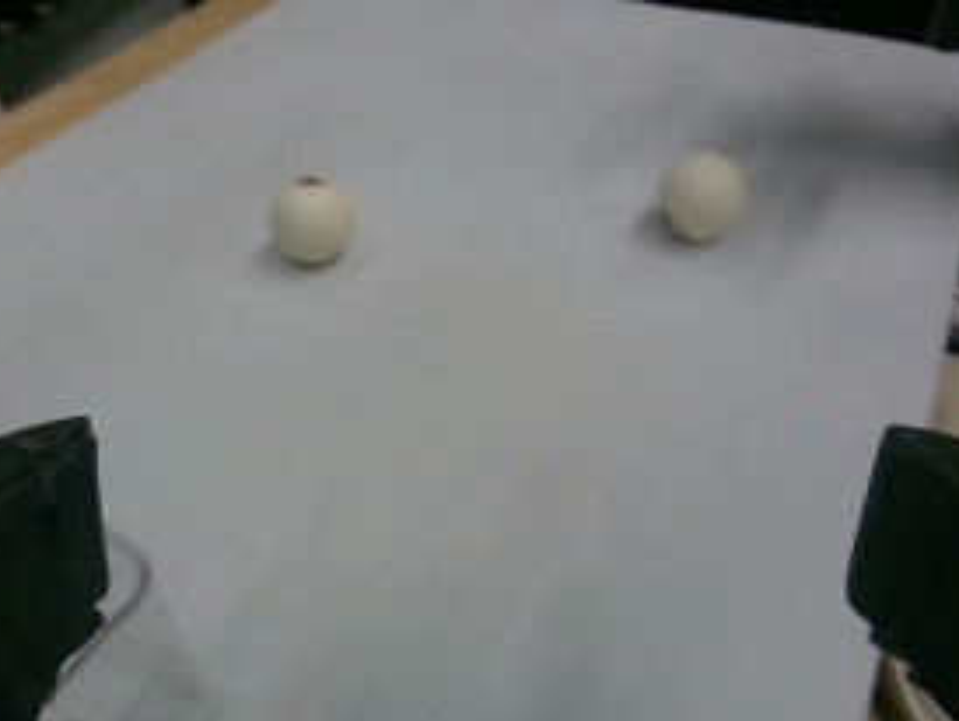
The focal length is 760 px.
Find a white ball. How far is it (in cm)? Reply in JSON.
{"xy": [309, 211], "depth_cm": 35.2}
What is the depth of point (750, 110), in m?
0.46
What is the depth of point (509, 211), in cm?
39.9
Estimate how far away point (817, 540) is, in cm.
26.2
